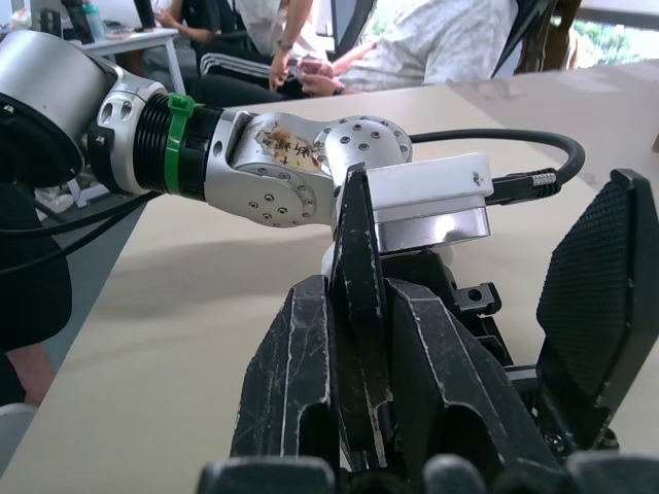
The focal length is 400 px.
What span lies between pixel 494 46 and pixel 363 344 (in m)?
1.106

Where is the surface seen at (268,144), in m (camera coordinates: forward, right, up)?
(0.226, -0.034, 0.055)

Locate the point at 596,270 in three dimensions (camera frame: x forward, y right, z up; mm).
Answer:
(87, 58, -6)

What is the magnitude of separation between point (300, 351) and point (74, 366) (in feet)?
0.673

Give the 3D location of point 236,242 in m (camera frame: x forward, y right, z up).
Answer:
(0.302, -0.070, 0.001)

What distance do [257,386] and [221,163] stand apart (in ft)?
0.599

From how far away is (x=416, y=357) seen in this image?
0.068m

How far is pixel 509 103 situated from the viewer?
0.551m

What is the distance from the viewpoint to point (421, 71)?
3.474 ft

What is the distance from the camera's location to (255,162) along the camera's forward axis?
22.2 cm

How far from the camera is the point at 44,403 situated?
0.195m

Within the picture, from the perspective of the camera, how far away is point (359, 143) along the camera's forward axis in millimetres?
215

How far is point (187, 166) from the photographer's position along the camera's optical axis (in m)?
0.227

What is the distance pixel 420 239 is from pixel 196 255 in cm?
21.1

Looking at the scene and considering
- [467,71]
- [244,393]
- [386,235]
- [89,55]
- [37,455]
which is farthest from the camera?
[467,71]

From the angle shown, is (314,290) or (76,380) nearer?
(314,290)

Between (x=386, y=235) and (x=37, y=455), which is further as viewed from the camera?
(x=37, y=455)

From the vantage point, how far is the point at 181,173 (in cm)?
22.9

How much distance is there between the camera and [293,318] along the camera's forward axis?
7.2 centimetres

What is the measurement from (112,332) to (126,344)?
0.049 feet

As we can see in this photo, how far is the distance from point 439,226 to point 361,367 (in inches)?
2.19

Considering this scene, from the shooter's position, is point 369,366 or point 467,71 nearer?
point 369,366

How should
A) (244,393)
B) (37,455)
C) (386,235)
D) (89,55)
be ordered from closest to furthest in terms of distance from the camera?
(244,393)
(386,235)
(37,455)
(89,55)
